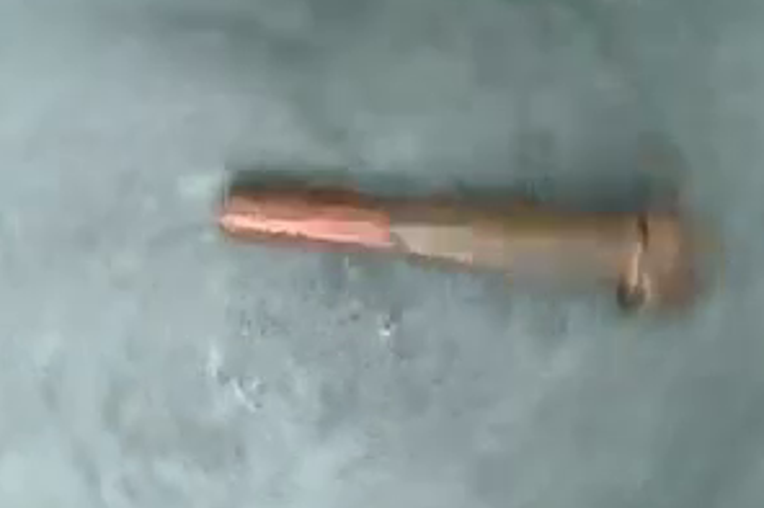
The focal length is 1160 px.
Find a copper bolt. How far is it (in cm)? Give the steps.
Location: (643, 251)
Endpoints: (255, 241), (699, 254)
Size in the image = sqrt((699 - 255)**2 + (254 - 241)**2) = 444 px
Physical size ~ 7.3 cm
Depth = focal length * physical size / size in the image = 1160 * 7.3 / 444 = 19.1 cm
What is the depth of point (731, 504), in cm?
20.9
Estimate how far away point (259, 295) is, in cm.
19.3
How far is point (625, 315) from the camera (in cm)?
19.5
